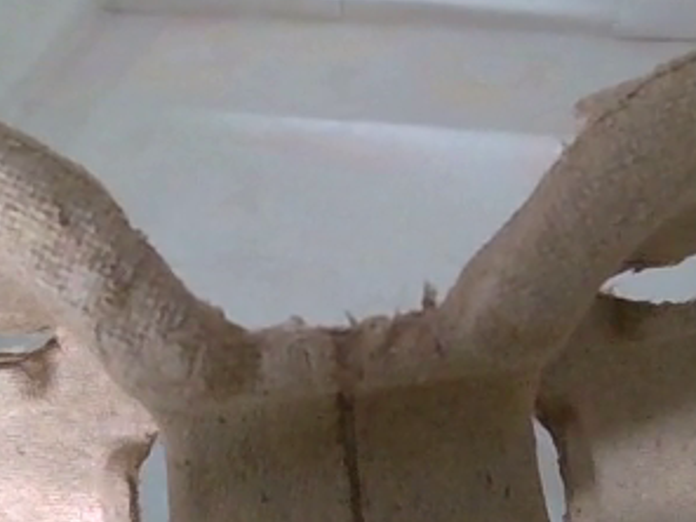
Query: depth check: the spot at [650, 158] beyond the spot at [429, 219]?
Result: No
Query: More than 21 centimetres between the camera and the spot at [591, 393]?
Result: No
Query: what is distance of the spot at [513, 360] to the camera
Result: 7.1 centimetres
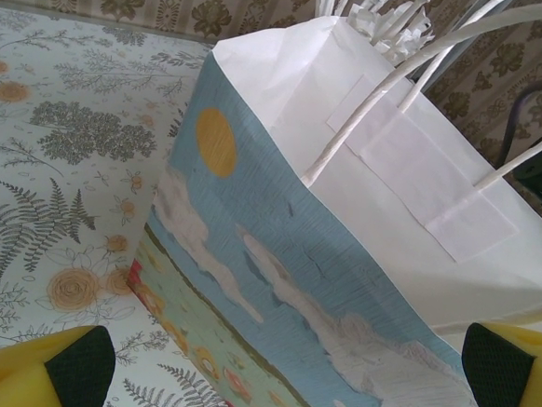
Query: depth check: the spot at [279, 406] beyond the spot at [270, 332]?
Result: Yes
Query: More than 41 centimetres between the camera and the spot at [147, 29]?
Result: Yes
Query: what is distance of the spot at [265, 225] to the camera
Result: 15.4 centimetres
